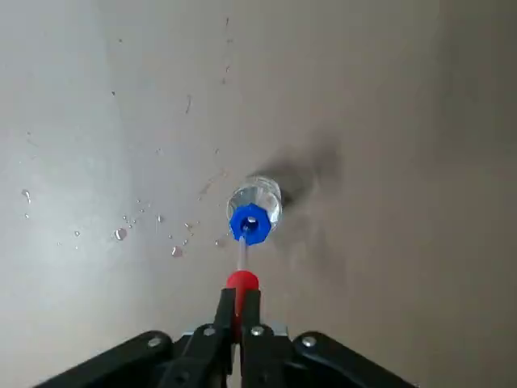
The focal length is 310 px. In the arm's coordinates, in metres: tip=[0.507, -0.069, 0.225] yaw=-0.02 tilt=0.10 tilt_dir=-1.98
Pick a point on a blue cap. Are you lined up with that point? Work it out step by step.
Blue cap: at (250, 223)
Where the gripper would land: (255, 230)
Gap right in the image ≈ -0.005 m
Gap up in the image ≈ 0.004 m
Image right, in the arm's axes = (cos(yaw), sin(yaw)) = (cos(-0.02), sin(-0.02)) = (1.000, -0.020)
Image up, in the arm's axes = (-sin(yaw), cos(yaw)) = (0.020, 1.000)
Move = gap right × image right + gap up × image up = -0.005 × (1.000, -0.020) + 0.004 × (0.020, 1.000) = (-0.005, 0.004) m
New position = tip + move = (0.507, -0.069) + (-0.005, 0.004) = (0.502, -0.065) m
Length of the move = √((-0.005)² + 0.004²) = 0.006 m
Lined up (within 0.02 m)? 0.006 < 0.02, so yes
